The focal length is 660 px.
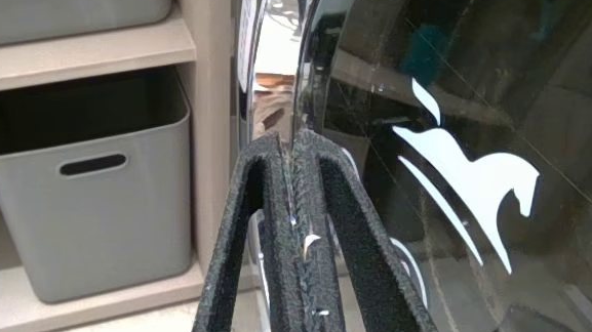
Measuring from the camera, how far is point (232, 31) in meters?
0.66

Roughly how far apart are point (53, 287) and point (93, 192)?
189 mm

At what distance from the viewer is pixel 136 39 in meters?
0.73

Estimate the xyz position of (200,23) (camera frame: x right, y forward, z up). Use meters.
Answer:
(-0.099, 0.689, 0.148)

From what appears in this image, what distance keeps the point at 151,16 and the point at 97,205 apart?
253mm

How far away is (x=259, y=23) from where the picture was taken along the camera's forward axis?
461mm

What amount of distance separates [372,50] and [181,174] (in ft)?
1.79

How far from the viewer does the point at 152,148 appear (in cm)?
80.7

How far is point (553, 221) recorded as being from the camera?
25.9cm

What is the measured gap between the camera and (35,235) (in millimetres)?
836

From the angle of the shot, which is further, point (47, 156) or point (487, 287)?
point (47, 156)

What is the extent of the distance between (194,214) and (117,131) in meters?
0.18

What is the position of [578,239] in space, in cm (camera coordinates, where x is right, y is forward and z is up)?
(10.0, 24.8, -2.6)

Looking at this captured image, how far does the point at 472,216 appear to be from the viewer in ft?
0.99

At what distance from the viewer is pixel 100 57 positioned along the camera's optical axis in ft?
2.33

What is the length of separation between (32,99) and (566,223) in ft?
2.80

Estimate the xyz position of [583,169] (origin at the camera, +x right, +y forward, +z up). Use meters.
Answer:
(0.099, 0.242, -0.001)

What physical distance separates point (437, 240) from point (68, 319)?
0.76 meters

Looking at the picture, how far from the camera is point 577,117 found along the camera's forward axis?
0.24 meters
